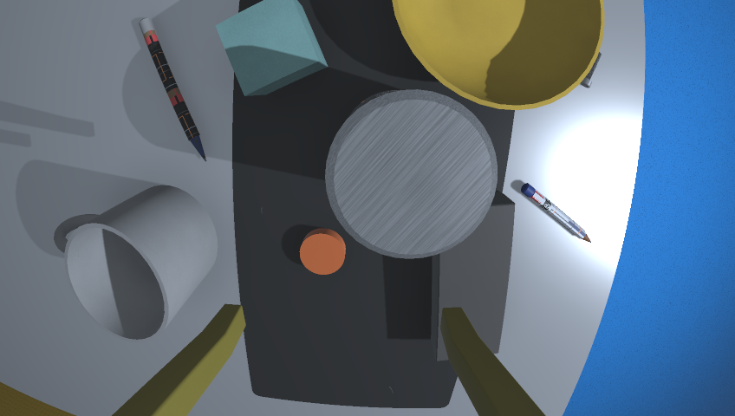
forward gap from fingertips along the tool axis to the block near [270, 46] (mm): 105
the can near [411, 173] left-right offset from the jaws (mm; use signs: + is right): 26
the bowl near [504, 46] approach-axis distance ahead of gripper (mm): 150
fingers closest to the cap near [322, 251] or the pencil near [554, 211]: cap
